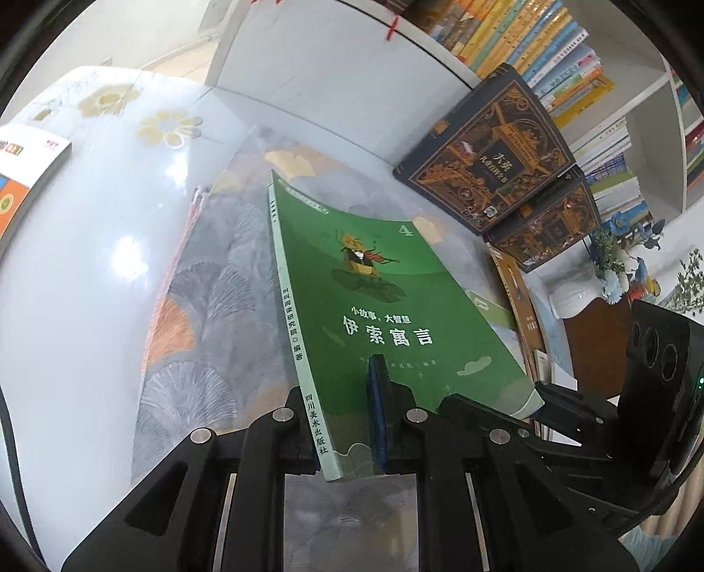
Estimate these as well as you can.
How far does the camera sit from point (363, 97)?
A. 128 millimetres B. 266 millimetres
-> B
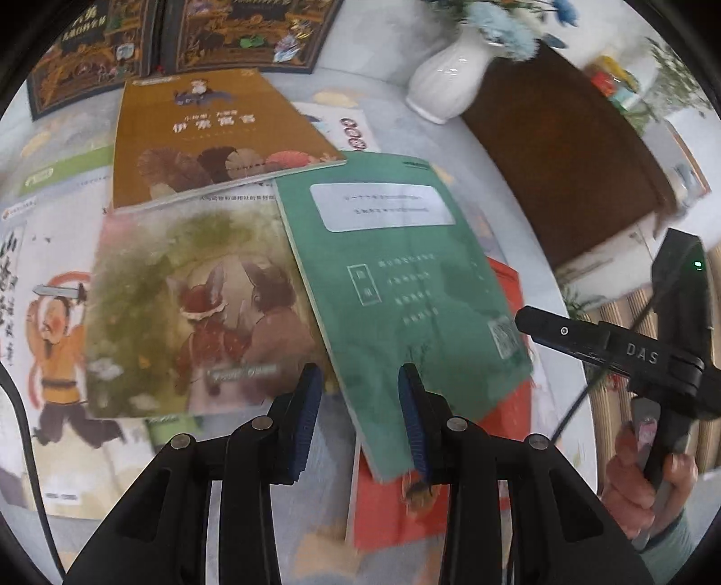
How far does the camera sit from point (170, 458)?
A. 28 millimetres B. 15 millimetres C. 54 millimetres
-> C
